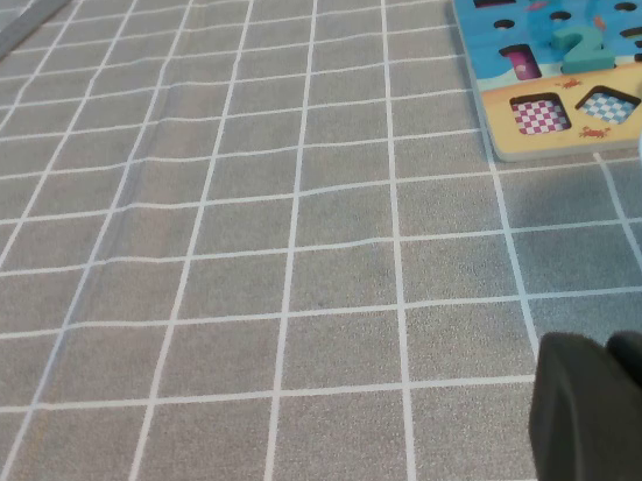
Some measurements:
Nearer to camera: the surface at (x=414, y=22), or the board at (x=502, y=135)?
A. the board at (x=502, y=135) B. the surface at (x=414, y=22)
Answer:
A
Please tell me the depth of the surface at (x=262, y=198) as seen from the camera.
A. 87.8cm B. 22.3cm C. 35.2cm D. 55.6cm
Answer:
C
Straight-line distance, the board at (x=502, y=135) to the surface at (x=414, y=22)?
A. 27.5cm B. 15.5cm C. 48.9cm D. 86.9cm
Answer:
B
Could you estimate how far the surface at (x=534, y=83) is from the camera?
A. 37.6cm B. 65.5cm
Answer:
A
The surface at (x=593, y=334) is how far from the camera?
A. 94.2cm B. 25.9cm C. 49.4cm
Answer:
B
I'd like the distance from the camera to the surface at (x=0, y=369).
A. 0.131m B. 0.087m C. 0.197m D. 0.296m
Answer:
D
